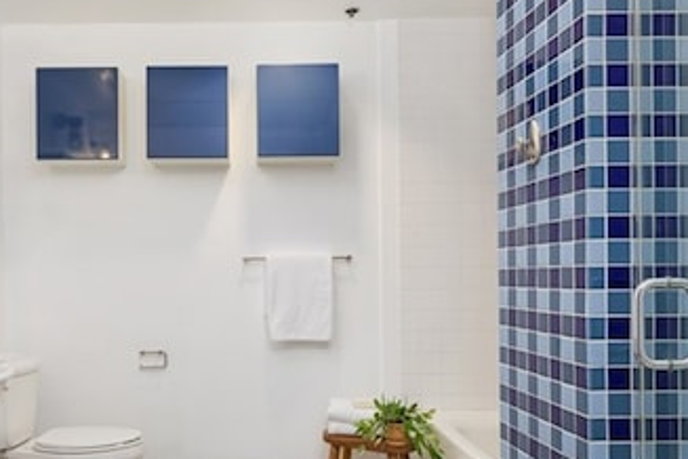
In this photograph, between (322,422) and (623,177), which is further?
(322,422)

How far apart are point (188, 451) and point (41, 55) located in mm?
2077

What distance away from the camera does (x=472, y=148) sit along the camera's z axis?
3496mm

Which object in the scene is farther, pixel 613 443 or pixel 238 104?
pixel 238 104

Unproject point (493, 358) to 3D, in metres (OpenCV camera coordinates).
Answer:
(0.70, 0.63, 3.40)

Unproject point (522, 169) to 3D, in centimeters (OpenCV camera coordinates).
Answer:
(40, -13, 166)

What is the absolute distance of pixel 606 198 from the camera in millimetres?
1355

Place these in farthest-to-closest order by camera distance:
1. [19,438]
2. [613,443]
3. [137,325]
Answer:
1. [137,325]
2. [19,438]
3. [613,443]

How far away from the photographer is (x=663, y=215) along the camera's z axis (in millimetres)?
1359

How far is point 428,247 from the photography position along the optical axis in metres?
3.42

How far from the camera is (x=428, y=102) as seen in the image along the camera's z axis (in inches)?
137

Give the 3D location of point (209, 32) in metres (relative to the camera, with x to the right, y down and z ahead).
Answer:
(-0.67, -0.96, 3.37)

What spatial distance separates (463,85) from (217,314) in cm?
164

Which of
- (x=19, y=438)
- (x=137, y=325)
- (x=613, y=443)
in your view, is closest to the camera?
(x=613, y=443)

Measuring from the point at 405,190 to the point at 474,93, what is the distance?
0.58 metres

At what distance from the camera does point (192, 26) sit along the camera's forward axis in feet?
11.0

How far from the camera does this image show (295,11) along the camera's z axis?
3276 mm

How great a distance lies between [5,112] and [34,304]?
955mm

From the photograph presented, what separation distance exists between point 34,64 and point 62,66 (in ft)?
0.47

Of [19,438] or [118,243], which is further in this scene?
[118,243]

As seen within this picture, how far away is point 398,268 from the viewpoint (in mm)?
3396

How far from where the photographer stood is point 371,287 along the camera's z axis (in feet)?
11.2
